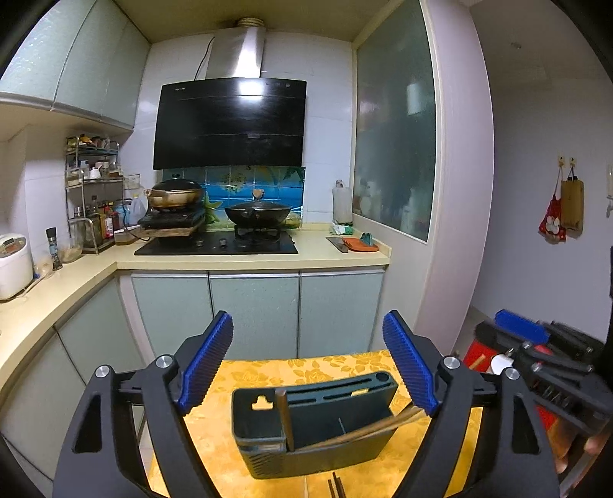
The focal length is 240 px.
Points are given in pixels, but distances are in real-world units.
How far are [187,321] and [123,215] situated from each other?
74.9 cm

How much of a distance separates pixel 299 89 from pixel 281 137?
0.315m

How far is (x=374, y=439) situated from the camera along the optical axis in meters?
0.229

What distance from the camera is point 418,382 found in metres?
0.072

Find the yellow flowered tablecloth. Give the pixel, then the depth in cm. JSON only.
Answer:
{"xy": [268, 372], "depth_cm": 47.7}

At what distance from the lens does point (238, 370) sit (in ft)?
1.557

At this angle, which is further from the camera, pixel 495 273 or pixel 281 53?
pixel 495 273

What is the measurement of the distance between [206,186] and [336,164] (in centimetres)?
80.0

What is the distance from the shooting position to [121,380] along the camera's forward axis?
6.1 centimetres

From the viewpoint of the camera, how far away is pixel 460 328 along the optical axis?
87.6 cm

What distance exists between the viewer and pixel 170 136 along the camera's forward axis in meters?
1.017

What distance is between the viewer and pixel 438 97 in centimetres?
56.5

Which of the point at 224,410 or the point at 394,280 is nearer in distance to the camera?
the point at 224,410

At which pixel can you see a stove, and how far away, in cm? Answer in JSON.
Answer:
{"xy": [218, 243], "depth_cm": 104.0}

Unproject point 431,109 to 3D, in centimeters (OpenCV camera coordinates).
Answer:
(43.8, -50.5, 62.2)

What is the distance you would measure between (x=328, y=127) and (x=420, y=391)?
1.490 m

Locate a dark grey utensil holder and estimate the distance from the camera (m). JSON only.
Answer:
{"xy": [318, 425], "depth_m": 0.255}

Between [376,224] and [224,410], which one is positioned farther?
[376,224]

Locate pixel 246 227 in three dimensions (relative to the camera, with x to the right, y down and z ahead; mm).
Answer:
(-275, -125, 1063)

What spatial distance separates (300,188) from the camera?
1386 mm
